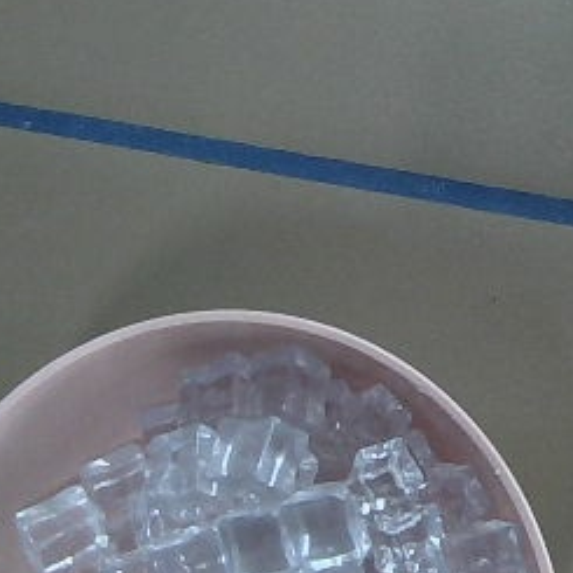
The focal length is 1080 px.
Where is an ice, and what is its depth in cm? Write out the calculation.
Location: (321, 522)
Endpoints: (310, 488), (335, 562)
Apparent span = √((335 - 310)² + (562 - 488)²) = 78 px
Real span ≈ 2.5 cm
Depth = focal length × real span / apparent span = 1080 × 2.5 / 78 = 34.6 cm
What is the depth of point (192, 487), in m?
0.353
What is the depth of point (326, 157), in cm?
42.6
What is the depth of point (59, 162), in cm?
43.8
